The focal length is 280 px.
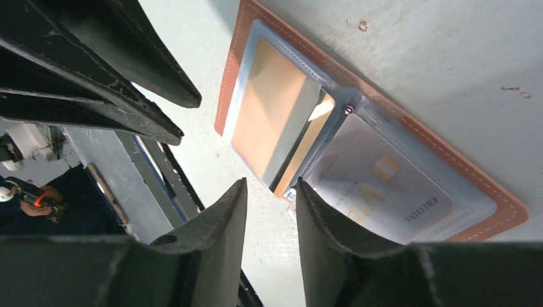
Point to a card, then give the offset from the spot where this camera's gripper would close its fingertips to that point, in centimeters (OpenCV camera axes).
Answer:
(307, 144), offset (2.0, -2.2, 0.2)

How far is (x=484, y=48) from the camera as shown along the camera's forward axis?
91 millimetres

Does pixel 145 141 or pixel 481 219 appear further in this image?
pixel 145 141

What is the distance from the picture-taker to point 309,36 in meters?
0.132

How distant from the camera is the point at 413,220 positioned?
118 millimetres

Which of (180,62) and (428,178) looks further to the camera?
(180,62)

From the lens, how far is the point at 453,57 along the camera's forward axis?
0.098 meters

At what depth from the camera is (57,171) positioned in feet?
3.238

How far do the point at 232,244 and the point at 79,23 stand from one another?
0.381 feet

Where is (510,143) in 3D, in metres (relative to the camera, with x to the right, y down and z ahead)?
(0.085, -0.004, 0.098)

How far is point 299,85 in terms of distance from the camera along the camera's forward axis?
0.455ft

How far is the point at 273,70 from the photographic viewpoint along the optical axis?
0.148 meters

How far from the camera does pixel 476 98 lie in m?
0.099

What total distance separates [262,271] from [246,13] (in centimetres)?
24.2

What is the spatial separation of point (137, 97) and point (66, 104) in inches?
1.66

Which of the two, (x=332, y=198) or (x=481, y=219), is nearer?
(x=481, y=219)

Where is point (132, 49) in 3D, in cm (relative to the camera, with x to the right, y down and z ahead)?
(-6.4, -4.7, 12.4)

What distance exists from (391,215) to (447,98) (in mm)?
54
